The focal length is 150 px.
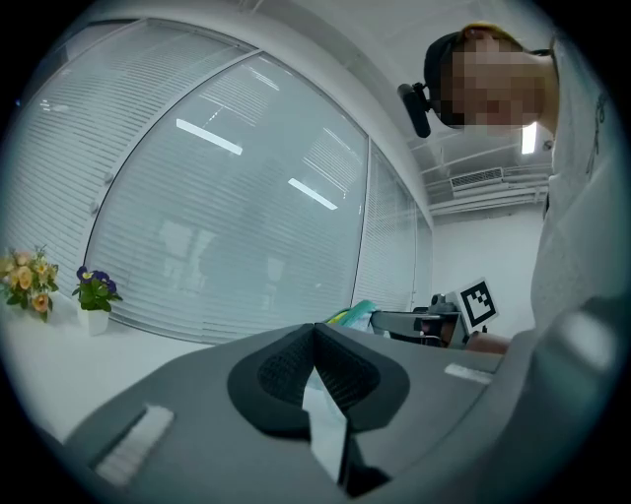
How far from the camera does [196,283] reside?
1.222 ft

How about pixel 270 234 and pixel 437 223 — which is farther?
pixel 437 223

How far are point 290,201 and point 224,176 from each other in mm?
265

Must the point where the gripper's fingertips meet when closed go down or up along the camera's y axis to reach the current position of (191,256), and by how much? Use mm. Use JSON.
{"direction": "up", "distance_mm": 33}

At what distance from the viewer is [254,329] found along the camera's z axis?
0.470 metres

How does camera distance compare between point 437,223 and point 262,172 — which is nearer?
point 262,172

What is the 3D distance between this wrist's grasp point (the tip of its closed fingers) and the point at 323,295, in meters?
0.576

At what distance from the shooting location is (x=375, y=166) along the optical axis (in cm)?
105.7

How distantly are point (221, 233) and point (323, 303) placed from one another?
509 millimetres

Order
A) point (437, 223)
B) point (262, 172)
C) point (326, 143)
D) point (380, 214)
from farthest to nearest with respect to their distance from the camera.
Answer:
point (437, 223)
point (380, 214)
point (326, 143)
point (262, 172)

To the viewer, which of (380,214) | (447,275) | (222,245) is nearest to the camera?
(222,245)

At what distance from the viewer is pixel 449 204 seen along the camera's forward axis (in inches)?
76.06

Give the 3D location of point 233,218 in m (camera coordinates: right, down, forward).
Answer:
(-0.278, -0.105, 0.452)

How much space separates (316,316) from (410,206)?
161.2 cm

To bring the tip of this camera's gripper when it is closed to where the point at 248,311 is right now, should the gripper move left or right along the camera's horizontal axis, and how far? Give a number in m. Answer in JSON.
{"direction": "left", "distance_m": 0.242}

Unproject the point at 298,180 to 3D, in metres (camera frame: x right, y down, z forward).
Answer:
(-0.082, -0.303, 0.615)

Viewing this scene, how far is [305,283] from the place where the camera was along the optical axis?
0.609 meters

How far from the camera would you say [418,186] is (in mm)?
1865

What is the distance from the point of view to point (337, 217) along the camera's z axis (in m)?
0.745

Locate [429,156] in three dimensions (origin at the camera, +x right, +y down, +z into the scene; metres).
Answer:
(1.834, -1.534, 1.845)

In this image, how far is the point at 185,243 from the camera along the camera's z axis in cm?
35.8

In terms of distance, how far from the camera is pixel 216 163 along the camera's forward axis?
1.351 feet

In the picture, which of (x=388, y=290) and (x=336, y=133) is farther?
(x=388, y=290)

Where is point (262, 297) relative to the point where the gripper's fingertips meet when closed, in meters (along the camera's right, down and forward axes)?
(-0.201, 0.119, 0.390)

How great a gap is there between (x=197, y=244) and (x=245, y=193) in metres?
0.236

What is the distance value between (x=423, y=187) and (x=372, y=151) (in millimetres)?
1701

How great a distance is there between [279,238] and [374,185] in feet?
2.761
